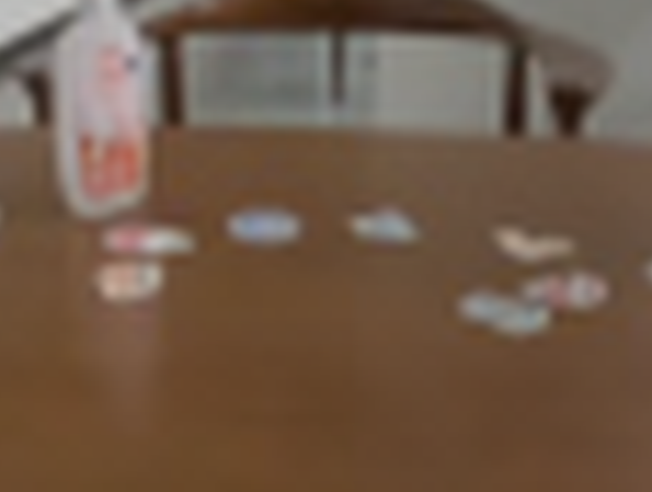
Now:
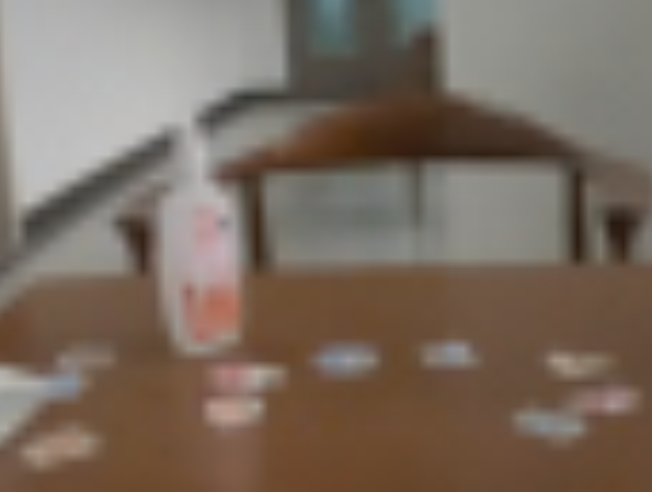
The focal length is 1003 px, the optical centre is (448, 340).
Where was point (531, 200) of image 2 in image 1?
[471, 72]
